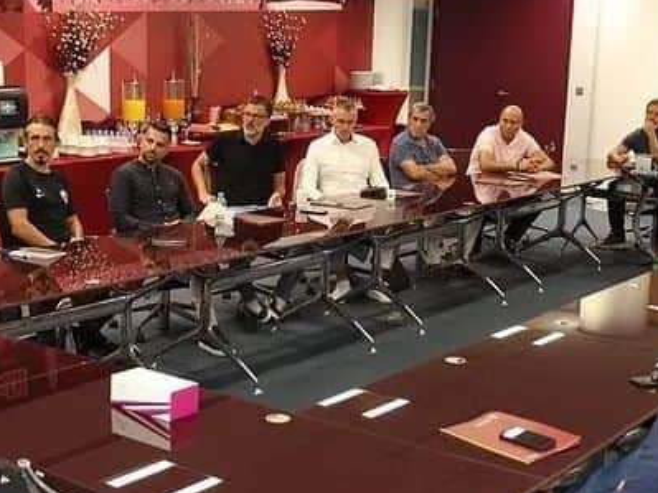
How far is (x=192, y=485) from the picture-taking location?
305 centimetres

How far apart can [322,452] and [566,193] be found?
21.3 ft

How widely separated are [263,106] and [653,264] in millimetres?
3358

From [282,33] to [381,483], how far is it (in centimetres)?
936

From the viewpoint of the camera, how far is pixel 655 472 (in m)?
2.87

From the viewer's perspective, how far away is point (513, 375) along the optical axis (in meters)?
4.09

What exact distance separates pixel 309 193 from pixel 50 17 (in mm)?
3129

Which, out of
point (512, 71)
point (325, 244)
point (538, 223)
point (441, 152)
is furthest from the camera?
point (512, 71)

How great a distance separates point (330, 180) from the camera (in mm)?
8059

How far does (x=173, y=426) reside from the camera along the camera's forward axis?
3470mm

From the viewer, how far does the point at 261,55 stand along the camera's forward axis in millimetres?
11925

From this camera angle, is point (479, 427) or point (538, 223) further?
point (538, 223)

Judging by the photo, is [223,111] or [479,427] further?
[223,111]

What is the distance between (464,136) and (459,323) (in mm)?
7084

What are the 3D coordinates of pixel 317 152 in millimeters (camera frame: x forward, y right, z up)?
(8039, -72, 598)

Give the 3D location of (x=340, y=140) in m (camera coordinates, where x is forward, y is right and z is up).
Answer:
(8.00, 0.07, 0.67)

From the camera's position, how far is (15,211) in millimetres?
6289

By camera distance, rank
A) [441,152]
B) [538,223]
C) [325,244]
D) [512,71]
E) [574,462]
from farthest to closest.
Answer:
[512,71], [538,223], [441,152], [325,244], [574,462]

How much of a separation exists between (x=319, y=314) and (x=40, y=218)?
6.45 ft

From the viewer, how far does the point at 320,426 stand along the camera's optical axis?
3537mm

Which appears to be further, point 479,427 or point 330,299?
point 330,299

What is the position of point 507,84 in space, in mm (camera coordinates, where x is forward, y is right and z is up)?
(14064, 1995, 1803)

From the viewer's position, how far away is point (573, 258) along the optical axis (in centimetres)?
975
